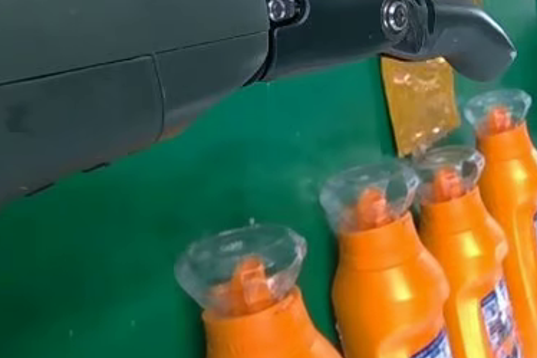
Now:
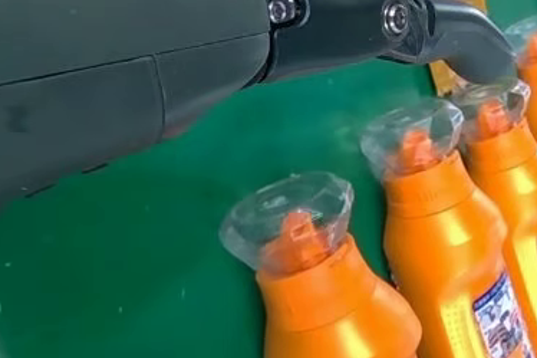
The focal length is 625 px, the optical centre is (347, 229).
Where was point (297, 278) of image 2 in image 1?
[242, 320]
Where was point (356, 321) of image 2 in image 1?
out of view
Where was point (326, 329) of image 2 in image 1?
out of view
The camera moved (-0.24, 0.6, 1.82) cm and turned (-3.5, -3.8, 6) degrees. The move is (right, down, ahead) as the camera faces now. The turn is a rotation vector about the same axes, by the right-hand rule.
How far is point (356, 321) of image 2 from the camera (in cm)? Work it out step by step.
Match in image 1: out of view, so can't triangulate
Depth ≈ 26.7 cm
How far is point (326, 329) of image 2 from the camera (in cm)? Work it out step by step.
Match in image 1: out of view, so can't triangulate
Depth ≈ 26.4 cm
